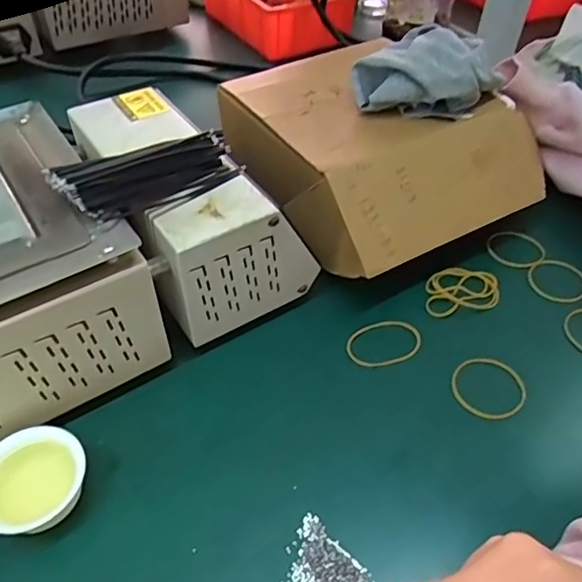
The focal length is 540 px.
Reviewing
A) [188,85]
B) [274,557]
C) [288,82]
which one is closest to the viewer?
[274,557]

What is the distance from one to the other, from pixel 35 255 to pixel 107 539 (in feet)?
0.498

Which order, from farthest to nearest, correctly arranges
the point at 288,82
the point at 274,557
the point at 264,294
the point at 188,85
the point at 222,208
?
the point at 188,85, the point at 288,82, the point at 264,294, the point at 222,208, the point at 274,557

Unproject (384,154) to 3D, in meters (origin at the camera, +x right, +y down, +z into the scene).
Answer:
(0.066, -0.096, 0.380)

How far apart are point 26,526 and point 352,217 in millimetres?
256

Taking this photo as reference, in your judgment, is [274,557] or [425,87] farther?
[425,87]

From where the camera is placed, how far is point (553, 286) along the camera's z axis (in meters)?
0.403

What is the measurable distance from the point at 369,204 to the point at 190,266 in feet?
0.444

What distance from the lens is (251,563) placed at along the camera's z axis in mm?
274

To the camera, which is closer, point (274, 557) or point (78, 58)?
point (274, 557)

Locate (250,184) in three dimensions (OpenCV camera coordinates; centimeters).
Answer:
(-2.5, -6.5, 32.9)

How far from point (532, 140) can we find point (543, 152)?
20 millimetres

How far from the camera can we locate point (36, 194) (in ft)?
1.004

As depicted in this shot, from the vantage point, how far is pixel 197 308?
32.8cm

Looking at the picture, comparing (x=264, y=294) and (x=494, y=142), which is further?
(x=494, y=142)

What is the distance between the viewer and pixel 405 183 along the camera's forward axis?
0.376 metres

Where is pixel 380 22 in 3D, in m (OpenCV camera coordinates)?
(0.122, -0.366, 0.734)

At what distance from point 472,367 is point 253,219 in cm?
17.6

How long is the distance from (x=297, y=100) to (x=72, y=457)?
0.303 m

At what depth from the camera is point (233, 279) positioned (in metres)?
0.330

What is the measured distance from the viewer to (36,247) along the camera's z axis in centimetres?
27.7

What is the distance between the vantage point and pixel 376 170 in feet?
1.205

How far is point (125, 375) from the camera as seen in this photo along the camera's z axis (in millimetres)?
326
